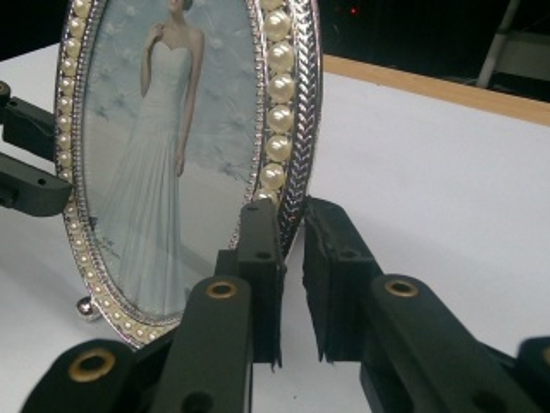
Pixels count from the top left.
[request] in the picture how much farther away the spot at pixel x=404, y=178 is than the spot at pixel x=191, y=257
[A] 0.12 meters
[B] 0.08 meters
[C] 0.06 meters
[D] 0.18 meters
[reply] A
[request] Let me know the depth of the spot at pixel x=542, y=19.
[A] 1.48 meters
[B] 0.80 meters
[C] 0.43 meters
[reply] A
[request] Estimate depth: the spot at pixel x=451, y=18.
[A] 0.75 meters
[B] 1.06 meters
[C] 1.51 meters
[D] 0.53 meters
[reply] C
[request] Report the point-to-point distance between the spot at pixel x=394, y=98 and the spot at pixel x=191, y=257.
[A] 0.29 meters
[B] 0.47 meters
[reply] A
[request] Tell me the distance from the viewpoint to the spot at pixel x=128, y=190.
[A] 0.16 meters
[B] 0.08 meters
[reply] A
[request] Using depth, how far is the spot at pixel x=88, y=162 from the spot at pixel x=451, y=18?
[A] 4.59 meters
[B] 1.04 meters
[C] 2.80 meters
[D] 1.71 meters
[reply] D
